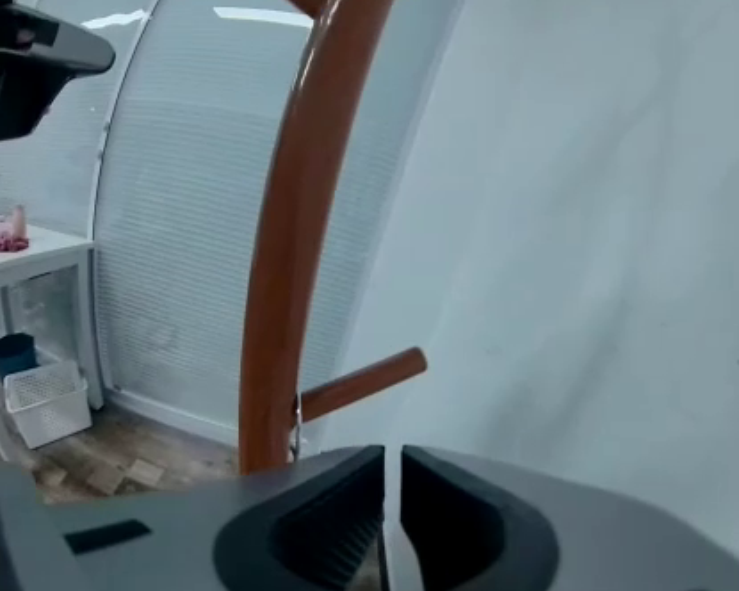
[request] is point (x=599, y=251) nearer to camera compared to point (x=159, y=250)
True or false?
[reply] true
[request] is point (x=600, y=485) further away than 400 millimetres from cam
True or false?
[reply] false
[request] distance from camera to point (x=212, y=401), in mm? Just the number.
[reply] 870
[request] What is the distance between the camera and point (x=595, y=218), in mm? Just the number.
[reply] 310
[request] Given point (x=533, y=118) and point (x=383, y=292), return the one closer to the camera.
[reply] point (x=533, y=118)
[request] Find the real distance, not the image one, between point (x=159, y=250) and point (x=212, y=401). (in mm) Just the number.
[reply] 546
